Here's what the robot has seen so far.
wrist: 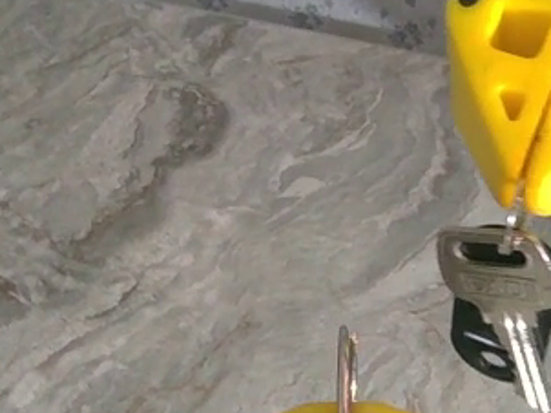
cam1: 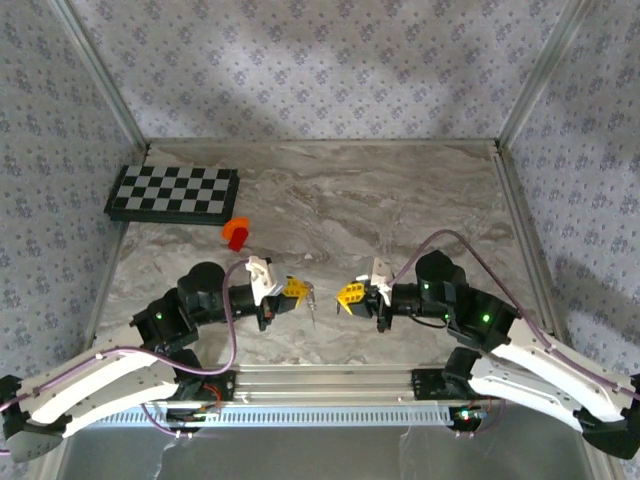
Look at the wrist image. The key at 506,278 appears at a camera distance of 0.14 m.
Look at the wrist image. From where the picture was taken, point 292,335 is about 0.44 m away.
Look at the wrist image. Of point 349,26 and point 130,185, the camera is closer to point 130,185.
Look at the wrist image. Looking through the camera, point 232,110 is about 0.61 m away.
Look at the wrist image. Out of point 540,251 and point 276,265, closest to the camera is point 540,251.
